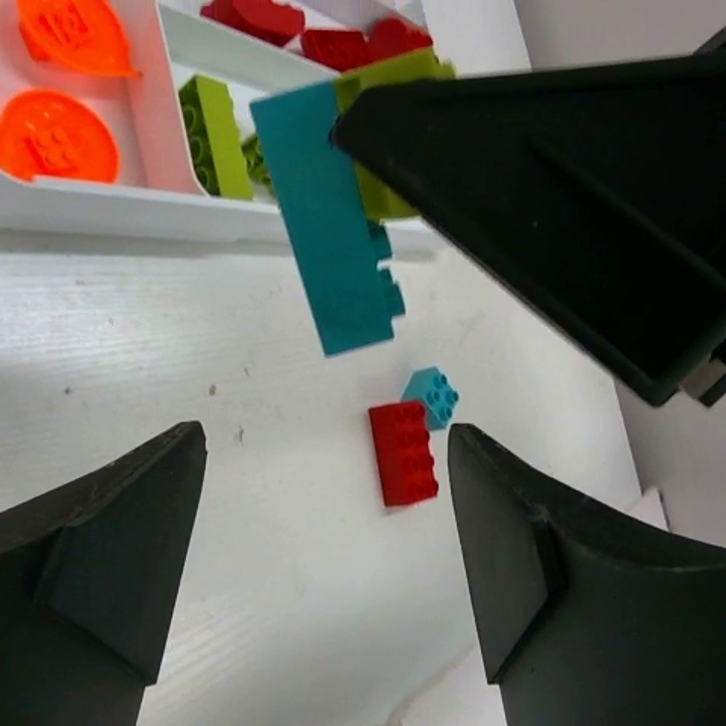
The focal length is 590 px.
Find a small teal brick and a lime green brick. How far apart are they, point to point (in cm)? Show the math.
Small teal brick: pixel (430, 386), depth: about 40.0 cm
Lime green brick: pixel (210, 129), depth: about 28.2 cm
Offset across the image: about 17.3 cm
Depth offset = 40.0 - 28.2 = 11.8 cm
Total distance = sqrt(offset across the image^2 + depth offset^2) = sqrt(17.3^2 + 11.8^2) = 20.9 cm
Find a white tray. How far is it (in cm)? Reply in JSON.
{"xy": [158, 200], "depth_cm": 24.5}
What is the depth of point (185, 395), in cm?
28.4
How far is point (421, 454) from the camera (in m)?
0.374
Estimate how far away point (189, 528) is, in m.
0.136
